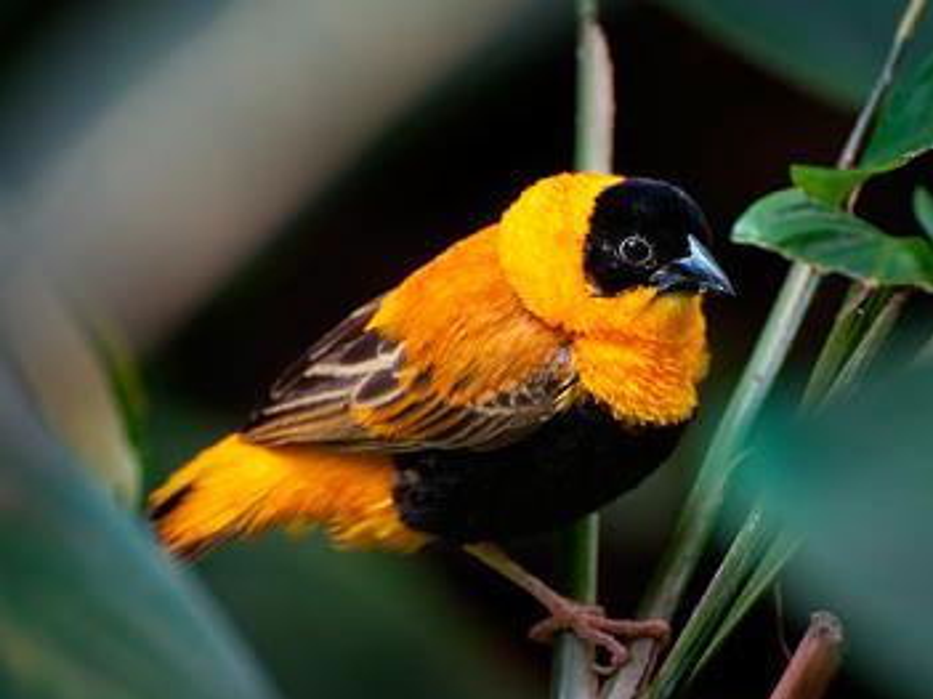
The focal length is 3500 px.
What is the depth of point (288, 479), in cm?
60.3
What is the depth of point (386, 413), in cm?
59.0
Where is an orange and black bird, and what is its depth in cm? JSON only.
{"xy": [485, 392], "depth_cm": 58.7}
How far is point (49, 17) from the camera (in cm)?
57.3
